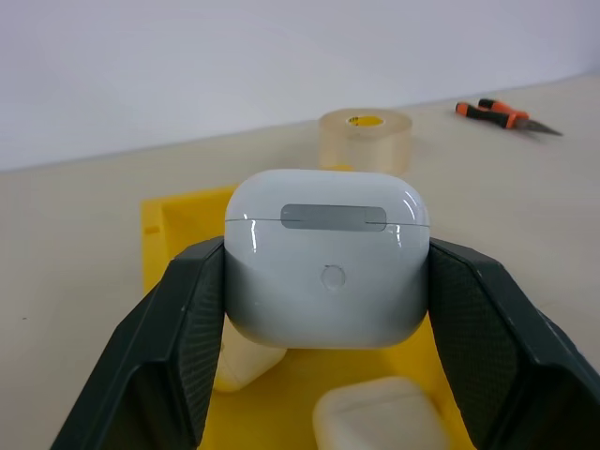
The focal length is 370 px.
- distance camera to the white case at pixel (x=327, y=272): 8.8 centimetres
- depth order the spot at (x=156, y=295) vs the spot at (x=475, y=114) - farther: the spot at (x=475, y=114)
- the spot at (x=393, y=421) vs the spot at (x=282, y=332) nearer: the spot at (x=282, y=332)
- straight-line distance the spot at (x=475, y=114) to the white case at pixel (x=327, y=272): 60.3 centimetres
